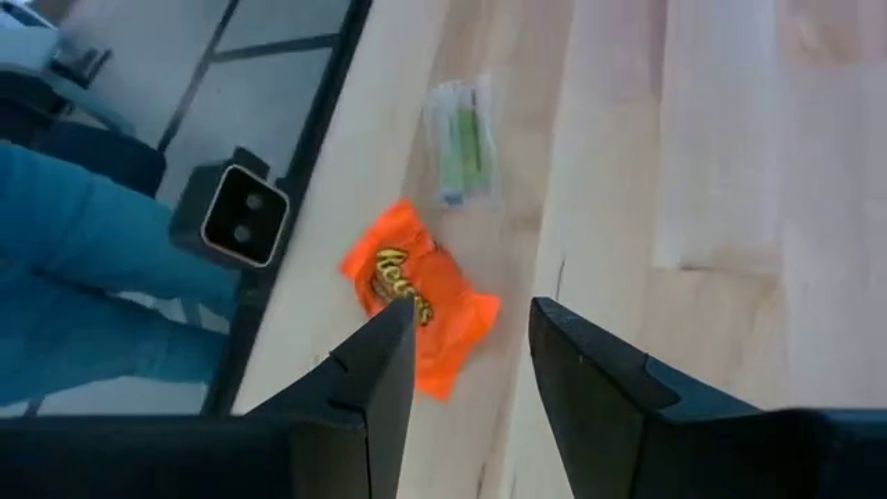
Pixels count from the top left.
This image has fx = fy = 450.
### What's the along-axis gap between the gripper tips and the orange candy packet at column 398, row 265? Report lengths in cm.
8.7cm.

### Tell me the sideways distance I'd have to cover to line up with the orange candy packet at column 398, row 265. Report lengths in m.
Left 0.030m.

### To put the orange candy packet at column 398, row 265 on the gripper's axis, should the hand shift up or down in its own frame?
Down.

